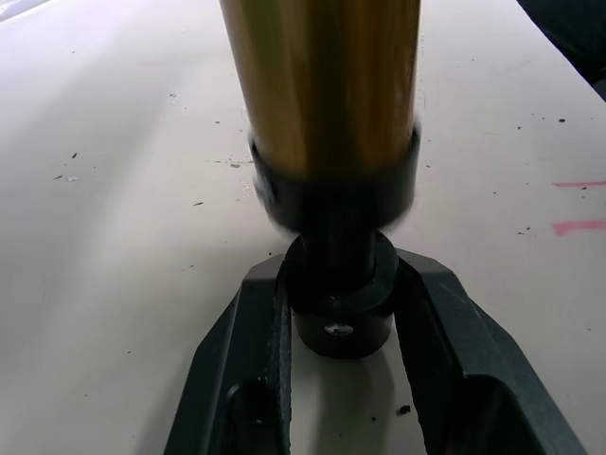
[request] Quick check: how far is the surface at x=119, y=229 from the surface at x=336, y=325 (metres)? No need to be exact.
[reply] 0.09 meters.
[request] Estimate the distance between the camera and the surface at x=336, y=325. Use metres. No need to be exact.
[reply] 0.08 meters.
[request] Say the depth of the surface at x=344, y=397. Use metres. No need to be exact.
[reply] 0.09 meters.
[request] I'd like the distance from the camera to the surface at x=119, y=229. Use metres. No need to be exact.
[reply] 0.13 meters.
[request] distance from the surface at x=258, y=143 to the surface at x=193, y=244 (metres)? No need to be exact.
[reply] 0.07 meters.
